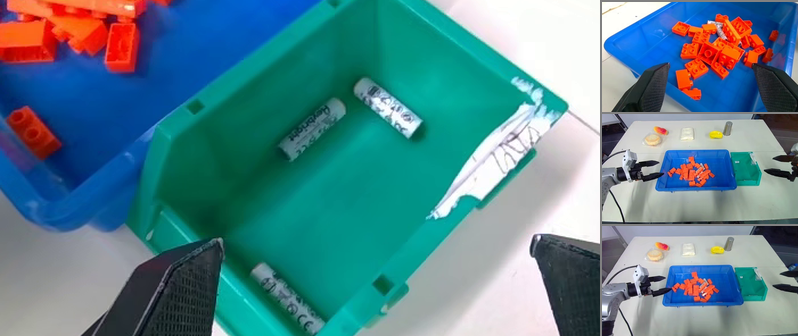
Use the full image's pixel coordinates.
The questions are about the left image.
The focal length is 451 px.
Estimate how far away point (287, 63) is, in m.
0.210
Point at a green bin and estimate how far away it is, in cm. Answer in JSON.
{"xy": [238, 168], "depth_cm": 23.9}
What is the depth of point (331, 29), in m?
0.219
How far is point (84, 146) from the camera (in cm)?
26.0
